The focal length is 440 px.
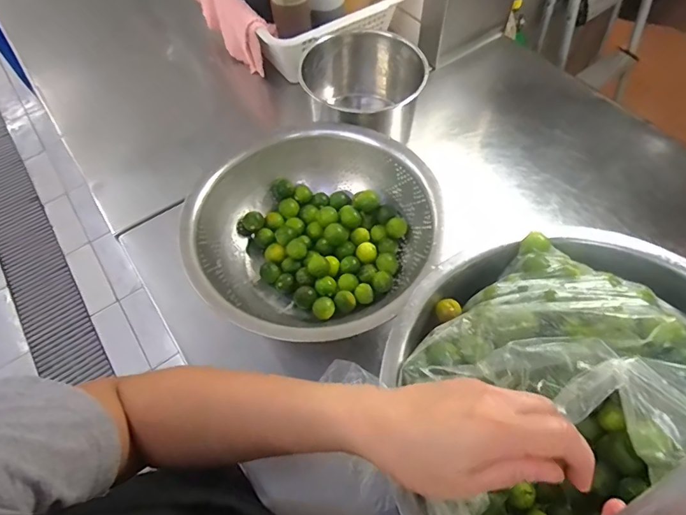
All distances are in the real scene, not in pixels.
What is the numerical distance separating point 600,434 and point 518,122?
501 millimetres

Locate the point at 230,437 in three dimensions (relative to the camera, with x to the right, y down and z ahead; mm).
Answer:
(-76, 121, 294)

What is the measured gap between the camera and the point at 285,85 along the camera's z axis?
0.76m

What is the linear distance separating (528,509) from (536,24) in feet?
3.97

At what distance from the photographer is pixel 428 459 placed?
0.25 meters

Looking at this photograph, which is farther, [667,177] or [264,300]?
[667,177]

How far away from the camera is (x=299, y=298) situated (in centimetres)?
50.9

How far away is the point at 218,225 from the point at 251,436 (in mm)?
298

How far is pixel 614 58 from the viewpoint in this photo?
1374mm

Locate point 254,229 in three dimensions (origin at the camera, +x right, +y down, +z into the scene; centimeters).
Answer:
(-11.3, -3.5, 55.3)

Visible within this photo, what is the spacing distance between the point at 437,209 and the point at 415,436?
0.30 m

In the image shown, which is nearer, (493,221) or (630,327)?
(630,327)

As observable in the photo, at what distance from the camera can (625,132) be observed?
2.226 ft

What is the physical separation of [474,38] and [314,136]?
0.42 meters

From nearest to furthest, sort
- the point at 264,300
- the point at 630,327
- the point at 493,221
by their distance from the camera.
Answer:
the point at 630,327, the point at 264,300, the point at 493,221

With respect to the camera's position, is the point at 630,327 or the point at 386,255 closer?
the point at 630,327

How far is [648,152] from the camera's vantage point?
2.167 feet

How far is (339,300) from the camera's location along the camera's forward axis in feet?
1.68

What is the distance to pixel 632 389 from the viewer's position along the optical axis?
299 millimetres

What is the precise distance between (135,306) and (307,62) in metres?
1.23

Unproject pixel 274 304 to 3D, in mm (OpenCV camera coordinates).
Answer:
(-85, 58, 535)

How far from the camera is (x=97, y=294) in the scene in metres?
1.55

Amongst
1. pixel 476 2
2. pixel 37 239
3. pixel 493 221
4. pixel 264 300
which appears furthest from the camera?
pixel 37 239
